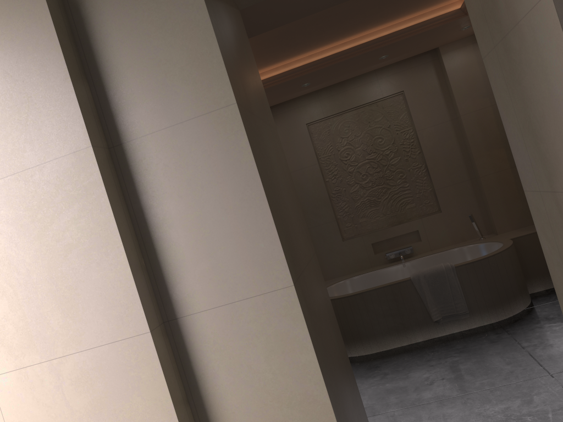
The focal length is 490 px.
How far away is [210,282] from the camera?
1.66m

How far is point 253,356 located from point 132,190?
2.31 feet

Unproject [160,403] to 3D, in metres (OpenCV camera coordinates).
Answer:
(-0.39, 0.63, 1.59)

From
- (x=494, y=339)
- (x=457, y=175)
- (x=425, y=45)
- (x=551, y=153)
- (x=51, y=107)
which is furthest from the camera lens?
(x=457, y=175)

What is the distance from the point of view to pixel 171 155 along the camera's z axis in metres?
1.66

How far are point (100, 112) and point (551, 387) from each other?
275 cm

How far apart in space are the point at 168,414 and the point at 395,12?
346 centimetres

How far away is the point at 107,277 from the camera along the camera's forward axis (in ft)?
5.24

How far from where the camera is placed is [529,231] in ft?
14.9

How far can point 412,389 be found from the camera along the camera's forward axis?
3.28m

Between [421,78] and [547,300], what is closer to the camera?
[547,300]

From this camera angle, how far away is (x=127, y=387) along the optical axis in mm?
1606

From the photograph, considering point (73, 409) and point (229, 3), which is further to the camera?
point (229, 3)

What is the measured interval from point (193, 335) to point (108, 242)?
1.40 feet

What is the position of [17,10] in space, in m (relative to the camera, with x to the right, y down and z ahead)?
(-0.87, -0.66, 1.60)

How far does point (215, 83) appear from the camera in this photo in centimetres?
162

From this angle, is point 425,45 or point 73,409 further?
point 425,45

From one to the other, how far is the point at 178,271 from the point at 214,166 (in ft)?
1.25

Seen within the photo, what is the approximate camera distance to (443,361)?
140 inches

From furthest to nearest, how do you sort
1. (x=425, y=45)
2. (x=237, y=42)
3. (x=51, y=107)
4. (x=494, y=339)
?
(x=425, y=45), (x=494, y=339), (x=237, y=42), (x=51, y=107)

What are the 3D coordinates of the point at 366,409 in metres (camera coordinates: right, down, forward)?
(0.56, 1.30, 3.19)

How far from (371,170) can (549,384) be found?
2.84 metres

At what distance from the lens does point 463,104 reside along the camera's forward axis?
484 centimetres
